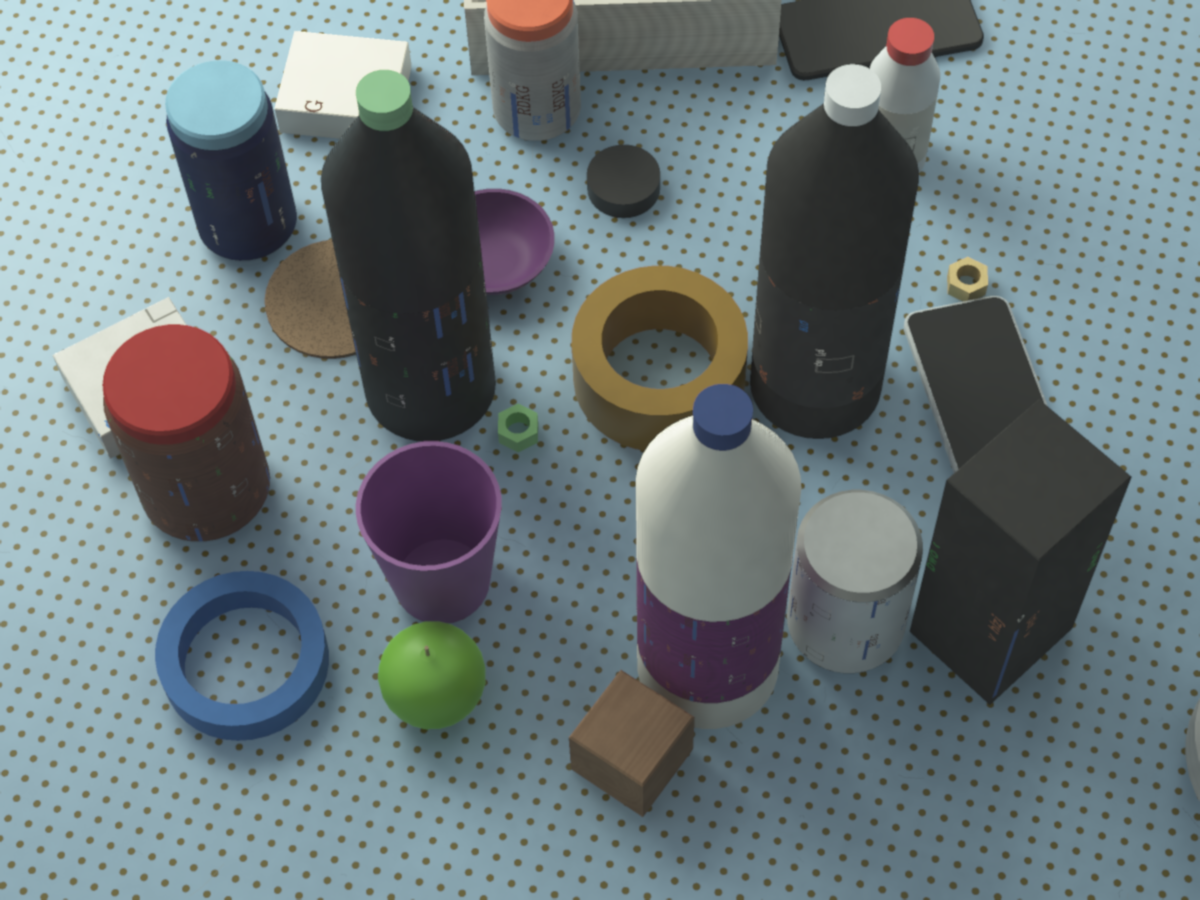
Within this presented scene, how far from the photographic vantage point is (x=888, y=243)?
1.293 m

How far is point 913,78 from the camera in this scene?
1485 mm

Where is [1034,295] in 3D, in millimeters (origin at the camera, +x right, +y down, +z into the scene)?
(295, -105, 1525)

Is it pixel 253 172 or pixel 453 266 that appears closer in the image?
pixel 453 266

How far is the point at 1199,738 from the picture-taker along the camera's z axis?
133.0 centimetres

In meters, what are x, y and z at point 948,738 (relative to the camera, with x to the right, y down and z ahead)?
(0.212, 0.176, 1.368)

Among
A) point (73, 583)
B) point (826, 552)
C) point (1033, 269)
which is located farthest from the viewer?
point (1033, 269)

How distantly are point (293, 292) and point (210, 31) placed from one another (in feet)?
0.807

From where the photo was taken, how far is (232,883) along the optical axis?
52.40 inches

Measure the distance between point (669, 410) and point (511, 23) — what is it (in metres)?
0.285

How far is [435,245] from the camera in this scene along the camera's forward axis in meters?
1.291

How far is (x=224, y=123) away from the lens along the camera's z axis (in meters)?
1.433

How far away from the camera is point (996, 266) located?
1.537 metres

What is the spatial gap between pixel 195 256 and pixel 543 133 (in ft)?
0.846

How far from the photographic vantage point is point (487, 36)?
1.523 m

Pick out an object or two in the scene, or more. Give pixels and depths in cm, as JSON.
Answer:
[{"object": "nut", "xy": [518, 417], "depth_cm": 147.7}]

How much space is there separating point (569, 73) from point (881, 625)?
46.1 centimetres
